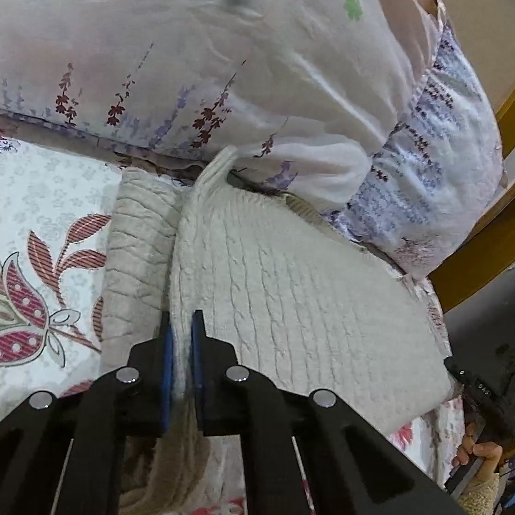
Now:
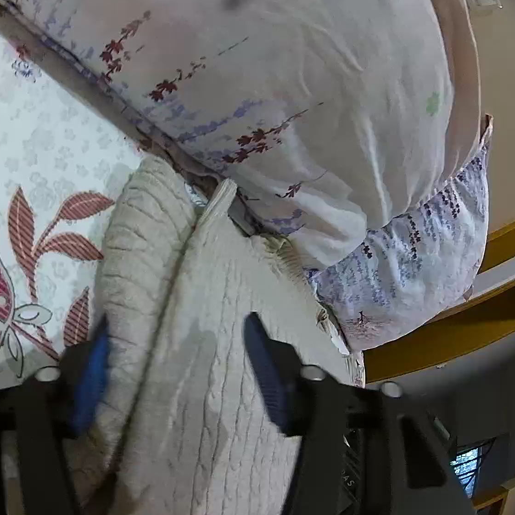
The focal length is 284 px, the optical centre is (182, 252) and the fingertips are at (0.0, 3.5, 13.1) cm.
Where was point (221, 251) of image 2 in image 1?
[221, 224]
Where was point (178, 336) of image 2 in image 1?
[181, 309]
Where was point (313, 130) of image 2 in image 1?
[252, 86]
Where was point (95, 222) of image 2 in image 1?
[99, 236]
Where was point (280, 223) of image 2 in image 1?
[274, 180]
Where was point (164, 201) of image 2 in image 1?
[145, 200]
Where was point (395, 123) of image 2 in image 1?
[325, 43]
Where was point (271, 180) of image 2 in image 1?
[243, 145]
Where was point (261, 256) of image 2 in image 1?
[274, 216]
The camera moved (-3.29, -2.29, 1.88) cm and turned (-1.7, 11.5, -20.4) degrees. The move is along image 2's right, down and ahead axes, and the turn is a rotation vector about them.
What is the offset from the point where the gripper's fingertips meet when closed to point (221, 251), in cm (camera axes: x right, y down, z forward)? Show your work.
Match in image 1: (221, 224)
Lens distortion: small
Corrected for the turn = (221, 224) rotated by (1.7, -11.5, 20.4) degrees = (174, 221)
Parallax in x = 174 - 221 = -47 px
Pixels from centre = 174 - 182 = -8 px
Depth = (focal length * move right - pixels from centre * move ahead) / parallax = (284 * (-3.29) - (-8) * 1.88) / (-47) = (-934.36 - (-15.04)) / (-47) = -919.32 / (-47) = 19.6 cm
Right of the camera = (x - centre x) * depth / focal length = (221 - 182) * 19.6 / 284 = 2.7 cm
Down from the camera = (y - centre y) * depth / focal length = (251 - 252) * 19.6 / 284 = -0.1 cm
From the fingertips = (right, down, depth) - fingertips = (2.7, -0.1, 19.6) - (0.0, 3.5, 13.1) = (2.7, -3.6, 6.5) cm
Would closing now pinch that exact spot? no
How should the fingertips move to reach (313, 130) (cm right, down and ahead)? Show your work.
Match in image 1: (252, 86)
Lens distortion: noticeable, but triangulation still works here
Corrected for the turn = (252, 86) rotated by (1.7, -11.5, 20.4) degrees = (248, 107)
Parallax in x = 248 - 313 = -65 px
Pixels from centre = 248 - 182 = 66 px
Depth = (focal length * move right - pixels from centre * move ahead) / parallax = (284 * (-3.29) - 66 * 1.88) / (-65) = (-934.36 - 124.08) / (-65) = -1058.44 / (-65) = 16.3 cm
Right of the camera: about 8.8 cm
Down from the camera: about -8.2 cm
From the fingertips = (right, down, depth) - fingertips = (8.8, -8.2, 16.3) - (0.0, 3.5, 13.1) = (8.8, -11.7, 3.2) cm
Would closing now pinch that exact spot? no
